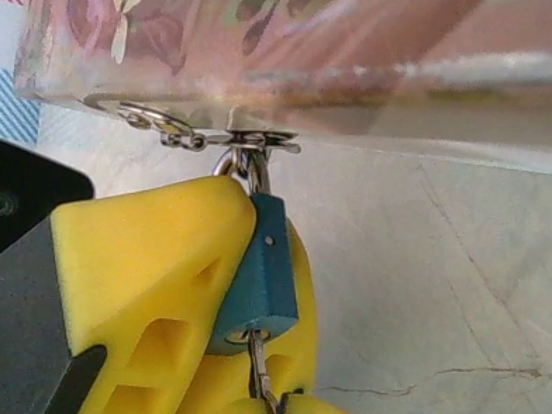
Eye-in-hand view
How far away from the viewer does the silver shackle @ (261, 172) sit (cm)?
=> 10.9 cm
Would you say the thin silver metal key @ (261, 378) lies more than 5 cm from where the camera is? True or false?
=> true
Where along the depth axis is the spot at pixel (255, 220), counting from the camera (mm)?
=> 101 mm
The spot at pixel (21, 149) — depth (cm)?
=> 17.4 cm
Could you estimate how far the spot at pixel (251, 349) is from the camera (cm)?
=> 10.0 cm
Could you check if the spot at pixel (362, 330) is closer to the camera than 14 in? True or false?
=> true
